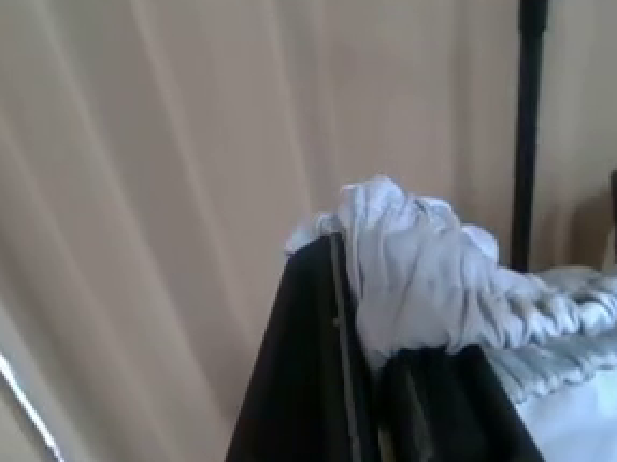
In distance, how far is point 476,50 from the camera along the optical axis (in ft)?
2.903

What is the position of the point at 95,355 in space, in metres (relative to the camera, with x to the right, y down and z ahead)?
(-0.265, 0.154, 0.861)

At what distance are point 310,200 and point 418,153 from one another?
18.2 centimetres

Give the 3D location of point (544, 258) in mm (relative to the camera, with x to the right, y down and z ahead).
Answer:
(375, 45, 1132)

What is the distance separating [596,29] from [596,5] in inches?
1.24

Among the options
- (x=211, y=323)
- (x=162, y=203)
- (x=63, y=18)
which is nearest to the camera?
(x=63, y=18)

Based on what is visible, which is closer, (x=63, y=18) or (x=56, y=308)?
(x=63, y=18)

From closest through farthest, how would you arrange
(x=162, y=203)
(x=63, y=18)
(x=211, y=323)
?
1. (x=63, y=18)
2. (x=162, y=203)
3. (x=211, y=323)

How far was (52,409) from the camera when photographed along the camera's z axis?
82.9cm

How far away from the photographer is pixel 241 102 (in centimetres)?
76.2

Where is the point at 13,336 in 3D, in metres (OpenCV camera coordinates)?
(-0.322, 0.115, 0.758)

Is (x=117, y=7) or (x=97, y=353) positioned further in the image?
(x=97, y=353)

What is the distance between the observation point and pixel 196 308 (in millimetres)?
874

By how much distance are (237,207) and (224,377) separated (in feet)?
0.833

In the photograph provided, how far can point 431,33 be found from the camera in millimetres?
848

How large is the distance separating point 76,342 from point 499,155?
0.611 m

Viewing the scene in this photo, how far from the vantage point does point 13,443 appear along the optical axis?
0.837 meters

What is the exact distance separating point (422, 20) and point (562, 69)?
22.8cm

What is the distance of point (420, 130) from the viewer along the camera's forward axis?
918 mm

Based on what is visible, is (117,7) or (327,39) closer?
(117,7)

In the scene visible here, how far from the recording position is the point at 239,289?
91.5 cm

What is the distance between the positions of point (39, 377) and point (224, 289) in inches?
9.65

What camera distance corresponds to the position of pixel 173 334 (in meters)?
0.860
